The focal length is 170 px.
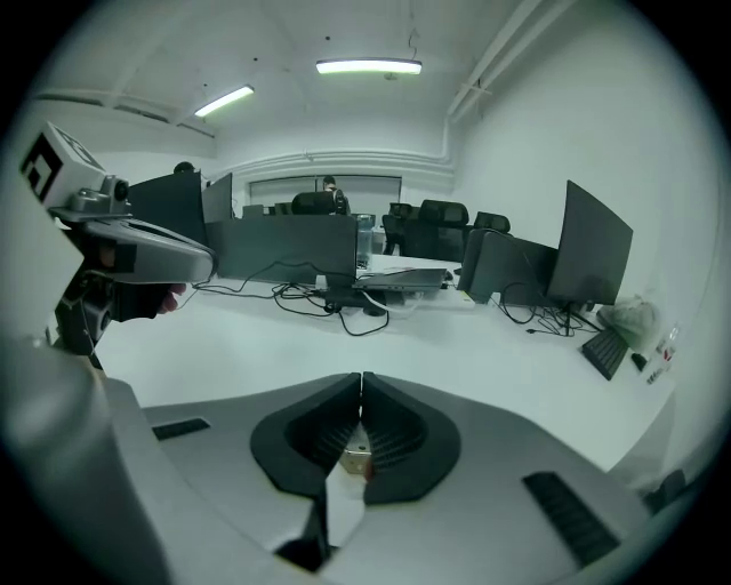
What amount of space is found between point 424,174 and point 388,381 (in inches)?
146.35

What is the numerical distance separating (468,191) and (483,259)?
8.659 feet

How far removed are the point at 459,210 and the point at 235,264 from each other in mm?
1343

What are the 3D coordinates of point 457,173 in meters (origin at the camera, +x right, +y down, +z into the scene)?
(1.677, -2.195, 2.686)

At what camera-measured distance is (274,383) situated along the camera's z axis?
26.0cm

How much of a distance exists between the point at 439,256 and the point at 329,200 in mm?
891

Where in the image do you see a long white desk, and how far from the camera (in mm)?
(344, 343), 373 mm

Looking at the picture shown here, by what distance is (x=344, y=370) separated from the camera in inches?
11.94

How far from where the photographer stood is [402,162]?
2.68 m

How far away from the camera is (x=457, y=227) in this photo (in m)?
1.11

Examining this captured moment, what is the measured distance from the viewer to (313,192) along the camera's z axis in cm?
113.9

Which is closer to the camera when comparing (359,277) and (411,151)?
(359,277)

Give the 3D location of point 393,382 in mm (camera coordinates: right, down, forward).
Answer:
(15, 56, 96)

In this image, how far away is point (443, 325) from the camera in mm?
450

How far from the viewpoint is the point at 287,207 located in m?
3.16

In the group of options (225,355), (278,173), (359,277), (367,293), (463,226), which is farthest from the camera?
(278,173)

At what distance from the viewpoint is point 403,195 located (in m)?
3.10

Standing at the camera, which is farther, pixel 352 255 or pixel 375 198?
pixel 375 198
